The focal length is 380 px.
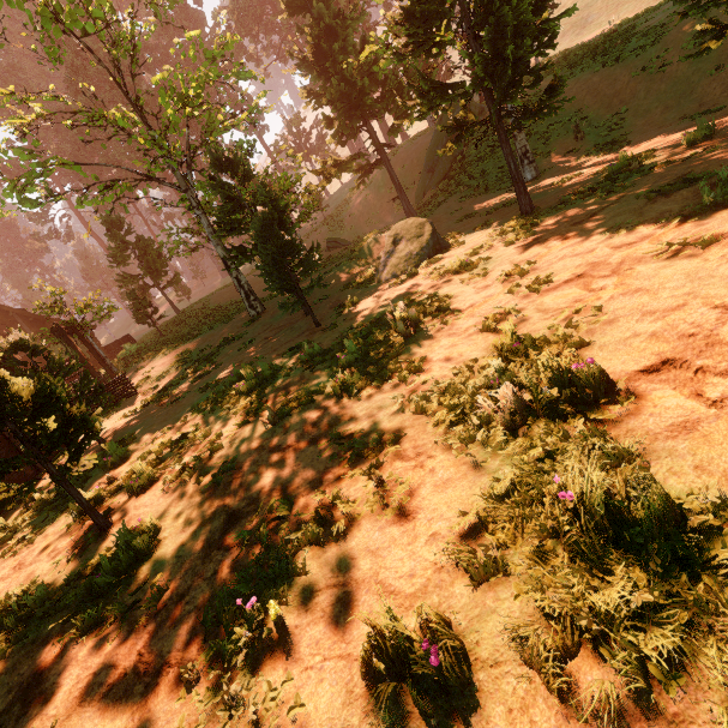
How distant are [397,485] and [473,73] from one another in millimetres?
10056

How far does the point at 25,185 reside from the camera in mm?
14756

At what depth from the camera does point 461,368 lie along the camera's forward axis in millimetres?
5379

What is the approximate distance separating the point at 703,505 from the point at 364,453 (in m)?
3.21

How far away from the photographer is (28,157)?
1452 centimetres

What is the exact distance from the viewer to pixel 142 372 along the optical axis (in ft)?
62.2

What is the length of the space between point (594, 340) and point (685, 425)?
69.0 inches

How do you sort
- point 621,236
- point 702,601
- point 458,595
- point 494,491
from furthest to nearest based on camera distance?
point 621,236 > point 494,491 > point 458,595 > point 702,601

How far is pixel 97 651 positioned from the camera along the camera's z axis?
12.8ft

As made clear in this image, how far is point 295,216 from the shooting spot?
6384 centimetres

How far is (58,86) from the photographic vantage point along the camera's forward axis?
183 feet

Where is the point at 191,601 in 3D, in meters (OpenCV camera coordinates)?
(-1.77, 2.44, 3.95)

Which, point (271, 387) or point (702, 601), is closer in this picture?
point (702, 601)

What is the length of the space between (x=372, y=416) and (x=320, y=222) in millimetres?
35411

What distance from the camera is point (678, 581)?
2.11m

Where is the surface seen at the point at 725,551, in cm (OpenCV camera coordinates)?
(201, 104, 212)

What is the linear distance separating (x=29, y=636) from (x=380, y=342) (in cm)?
662

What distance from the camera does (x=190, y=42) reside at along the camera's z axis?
45570mm

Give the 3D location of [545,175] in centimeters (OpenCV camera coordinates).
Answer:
(749, -778, 1584)

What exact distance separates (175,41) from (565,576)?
14953mm

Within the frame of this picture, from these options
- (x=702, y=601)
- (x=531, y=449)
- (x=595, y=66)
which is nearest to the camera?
(x=702, y=601)

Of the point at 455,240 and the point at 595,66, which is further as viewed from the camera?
the point at 595,66

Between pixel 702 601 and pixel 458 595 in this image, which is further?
pixel 458 595
